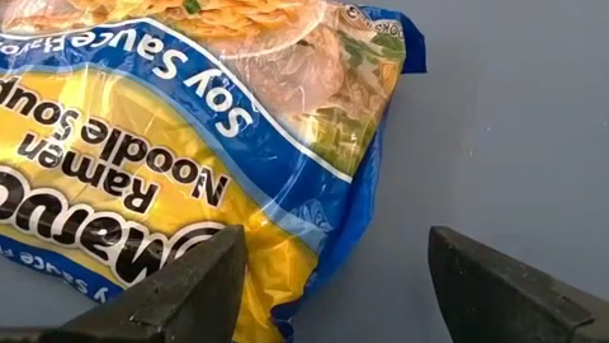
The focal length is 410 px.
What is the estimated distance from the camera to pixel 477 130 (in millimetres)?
137

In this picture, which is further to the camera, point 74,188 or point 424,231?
point 424,231

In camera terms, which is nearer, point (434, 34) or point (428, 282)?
point (428, 282)

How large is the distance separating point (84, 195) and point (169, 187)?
0.063ft

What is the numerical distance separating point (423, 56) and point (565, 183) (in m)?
0.060

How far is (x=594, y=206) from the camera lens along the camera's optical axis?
0.127 meters

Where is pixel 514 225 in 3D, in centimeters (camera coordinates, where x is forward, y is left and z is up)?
(12.3, -6.3, -1.6)

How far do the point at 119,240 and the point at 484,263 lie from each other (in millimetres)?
80

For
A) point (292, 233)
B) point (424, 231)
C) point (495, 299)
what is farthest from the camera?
point (424, 231)

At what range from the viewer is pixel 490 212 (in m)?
0.124

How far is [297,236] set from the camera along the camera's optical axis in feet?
0.325

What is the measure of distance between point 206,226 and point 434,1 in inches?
4.99

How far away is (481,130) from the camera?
5.39 inches

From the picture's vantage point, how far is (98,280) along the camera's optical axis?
9.9cm

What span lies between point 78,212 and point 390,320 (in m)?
0.083

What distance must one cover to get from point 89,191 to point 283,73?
56 millimetres

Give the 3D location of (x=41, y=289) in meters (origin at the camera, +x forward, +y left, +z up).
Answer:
(0.107, 0.070, -0.031)

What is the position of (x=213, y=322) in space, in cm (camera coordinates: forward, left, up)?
(8.0, 1.8, -2.9)

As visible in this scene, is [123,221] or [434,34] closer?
[123,221]

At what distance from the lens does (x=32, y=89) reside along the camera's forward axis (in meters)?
0.102

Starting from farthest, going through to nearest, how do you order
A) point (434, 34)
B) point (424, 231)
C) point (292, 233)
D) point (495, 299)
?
1. point (434, 34)
2. point (424, 231)
3. point (292, 233)
4. point (495, 299)

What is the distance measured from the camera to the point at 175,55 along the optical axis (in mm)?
106

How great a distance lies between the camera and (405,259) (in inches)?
4.58
